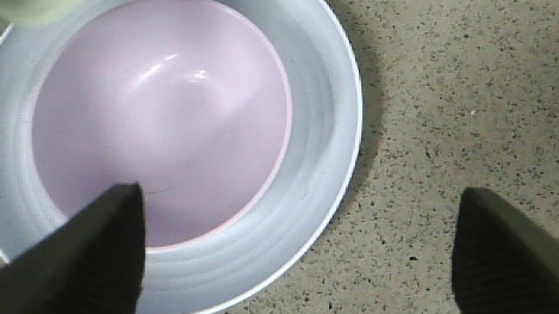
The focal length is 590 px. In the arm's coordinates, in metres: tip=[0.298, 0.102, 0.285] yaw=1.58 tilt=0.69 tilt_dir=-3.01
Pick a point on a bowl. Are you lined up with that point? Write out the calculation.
Bowl: at (199, 276)
Spot straight below the gripper: (336, 255)
Offset right in the image ≈ -0.072 m
Offset up in the image ≈ -0.012 m
Image right, in the arm's axes = (cos(yaw), sin(yaw)) = (cos(1.58), sin(1.58)) = (-0.009, 1.000)
Image up, in the arm's axes = (-sin(yaw), cos(yaw)) = (-1.000, -0.009)
Move = offset right × image right + offset up × image up = -0.072 × (-0.009, 1.000) + (-0.012) × (-1.000, -0.009) = (0.013, -0.072) m
New position = tip + move = (0.298, 0.102) + (0.013, -0.072) = (0.311, 0.030) m
Length of the move = √(0.013² + (-0.072)²) = 0.073 m
Lined up (within 0.02 m)? 0.073 ≥ 0.02, so no
